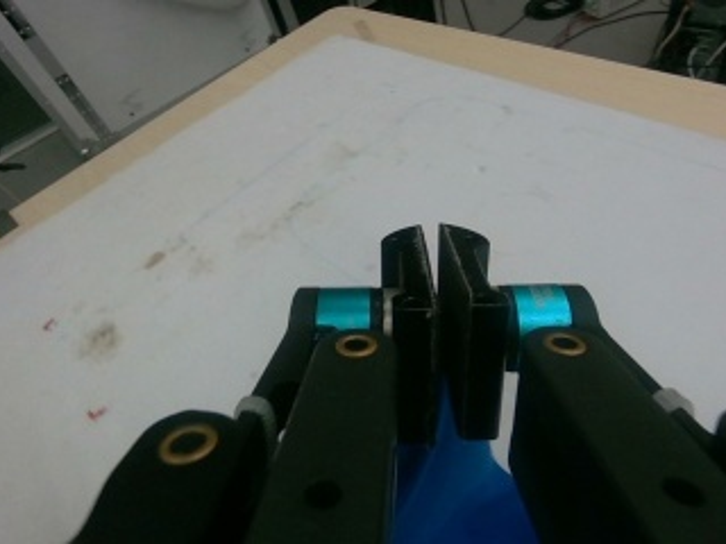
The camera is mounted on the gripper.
Looking at the spot at pixel x=203, y=397 and the spot at pixel x=668, y=295, the camera sits closer to the spot at pixel x=668, y=295.
Straight-line distance, the spot at pixel x=203, y=397 to the spot at pixel x=184, y=200: 18.4 cm.
For the spot at pixel x=94, y=488 versus the spot at pixel x=584, y=318, the deeper object is the spot at pixel x=94, y=488.
The spot at pixel x=184, y=200 is at a depth of 39.0 cm.
